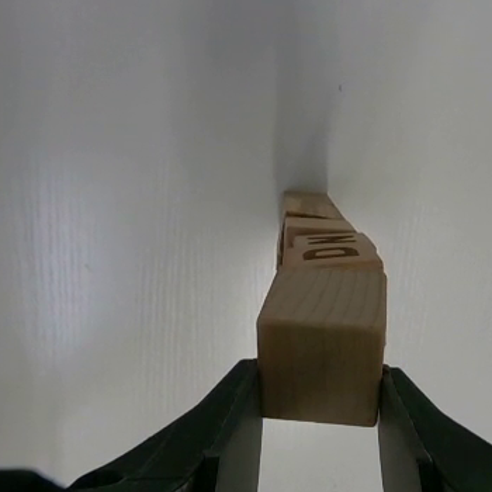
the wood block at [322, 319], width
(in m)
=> 0.029 meters
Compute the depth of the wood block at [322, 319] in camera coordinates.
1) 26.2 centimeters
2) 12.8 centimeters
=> 2)
